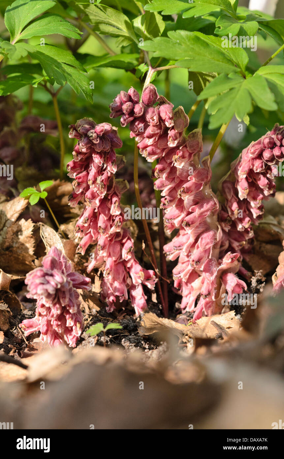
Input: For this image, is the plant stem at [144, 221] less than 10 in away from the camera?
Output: no
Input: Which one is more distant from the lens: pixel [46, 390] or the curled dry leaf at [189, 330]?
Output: Looks like the curled dry leaf at [189, 330].
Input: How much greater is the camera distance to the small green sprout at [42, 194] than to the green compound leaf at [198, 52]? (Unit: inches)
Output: 2.5 in farther.
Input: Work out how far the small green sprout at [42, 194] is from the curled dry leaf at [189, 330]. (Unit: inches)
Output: Best guess: 4.6 in.
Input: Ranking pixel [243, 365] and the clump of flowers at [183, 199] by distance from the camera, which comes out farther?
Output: The clump of flowers at [183, 199], it's more distant.
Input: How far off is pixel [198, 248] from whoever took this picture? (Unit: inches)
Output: Somewhere near 12.5 in.
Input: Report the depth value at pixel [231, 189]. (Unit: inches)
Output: 12.9 in.
